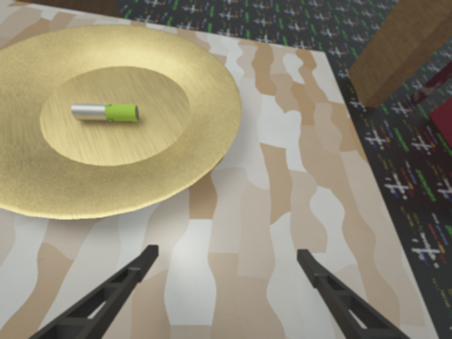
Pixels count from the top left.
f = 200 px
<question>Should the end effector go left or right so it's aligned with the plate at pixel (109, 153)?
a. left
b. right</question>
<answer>a</answer>
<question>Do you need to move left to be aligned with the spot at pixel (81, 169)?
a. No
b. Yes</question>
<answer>b</answer>
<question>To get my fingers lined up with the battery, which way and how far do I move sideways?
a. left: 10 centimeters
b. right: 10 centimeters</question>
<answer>a</answer>
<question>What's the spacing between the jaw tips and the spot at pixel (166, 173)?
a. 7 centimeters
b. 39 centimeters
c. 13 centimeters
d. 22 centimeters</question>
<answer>a</answer>
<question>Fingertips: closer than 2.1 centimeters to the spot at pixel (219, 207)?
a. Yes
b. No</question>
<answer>b</answer>
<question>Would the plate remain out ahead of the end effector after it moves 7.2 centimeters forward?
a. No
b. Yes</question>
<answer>a</answer>
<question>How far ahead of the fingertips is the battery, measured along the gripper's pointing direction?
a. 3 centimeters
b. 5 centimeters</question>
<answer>b</answer>
